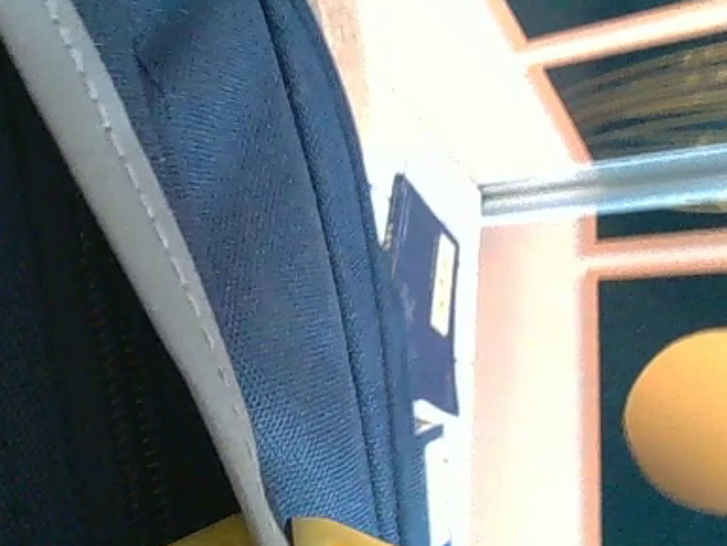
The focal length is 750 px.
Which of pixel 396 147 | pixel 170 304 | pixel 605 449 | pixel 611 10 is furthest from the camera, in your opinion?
pixel 605 449

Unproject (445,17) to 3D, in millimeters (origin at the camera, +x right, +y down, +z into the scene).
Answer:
(65, -206, 618)

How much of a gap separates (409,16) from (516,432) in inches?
18.31

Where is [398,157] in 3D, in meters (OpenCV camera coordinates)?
(0.029, -0.102, 0.672)

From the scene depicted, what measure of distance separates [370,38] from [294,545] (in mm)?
602

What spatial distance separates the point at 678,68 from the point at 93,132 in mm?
698

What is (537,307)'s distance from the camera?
88.1 cm

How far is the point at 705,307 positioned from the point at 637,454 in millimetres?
165

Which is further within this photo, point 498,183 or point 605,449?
point 498,183

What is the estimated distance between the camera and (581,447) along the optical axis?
0.814m

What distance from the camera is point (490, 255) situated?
0.925 m

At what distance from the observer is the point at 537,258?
899 millimetres

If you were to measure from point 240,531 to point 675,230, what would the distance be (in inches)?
32.88

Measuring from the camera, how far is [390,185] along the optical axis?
65.4 cm

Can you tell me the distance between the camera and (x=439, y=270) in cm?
70.9

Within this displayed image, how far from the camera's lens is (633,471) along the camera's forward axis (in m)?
0.787

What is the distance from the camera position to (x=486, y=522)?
2.697 feet

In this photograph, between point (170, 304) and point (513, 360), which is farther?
point (513, 360)

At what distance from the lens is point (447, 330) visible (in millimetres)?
709

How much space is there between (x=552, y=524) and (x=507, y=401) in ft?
0.447

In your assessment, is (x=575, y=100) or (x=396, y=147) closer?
(x=396, y=147)

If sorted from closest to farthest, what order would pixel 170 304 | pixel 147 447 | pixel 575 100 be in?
pixel 170 304 < pixel 147 447 < pixel 575 100

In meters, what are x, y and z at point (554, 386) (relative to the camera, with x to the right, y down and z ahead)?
(0.206, 0.125, 0.845)
